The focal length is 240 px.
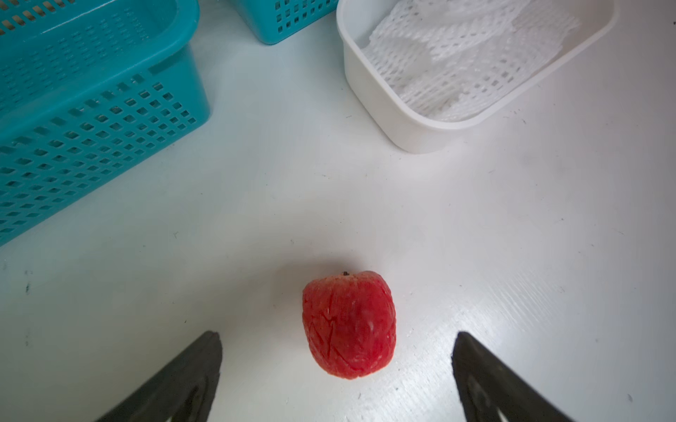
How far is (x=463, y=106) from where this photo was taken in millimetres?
176

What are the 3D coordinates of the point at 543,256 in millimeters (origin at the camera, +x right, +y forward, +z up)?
(193, 220, -42)

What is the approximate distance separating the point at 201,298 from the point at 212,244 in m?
0.043

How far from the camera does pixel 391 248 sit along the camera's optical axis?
0.713ft

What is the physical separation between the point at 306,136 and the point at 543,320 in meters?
0.269

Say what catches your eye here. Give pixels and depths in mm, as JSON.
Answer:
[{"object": "white tray", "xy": [384, 120], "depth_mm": 219}]

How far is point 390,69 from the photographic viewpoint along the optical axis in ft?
0.714

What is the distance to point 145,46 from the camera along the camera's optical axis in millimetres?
137

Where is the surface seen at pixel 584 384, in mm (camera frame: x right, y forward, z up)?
(206, 196, -137)

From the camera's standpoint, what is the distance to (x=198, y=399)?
81 millimetres

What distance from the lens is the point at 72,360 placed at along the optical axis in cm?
19.0

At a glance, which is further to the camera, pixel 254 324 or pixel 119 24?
pixel 119 24

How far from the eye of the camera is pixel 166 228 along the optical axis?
21.6cm

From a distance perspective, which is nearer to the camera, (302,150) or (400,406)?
(400,406)

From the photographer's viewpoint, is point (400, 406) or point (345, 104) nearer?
point (400, 406)

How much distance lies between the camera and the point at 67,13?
26.0 centimetres

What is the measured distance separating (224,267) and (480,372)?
0.198 m

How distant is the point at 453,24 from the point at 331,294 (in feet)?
0.760
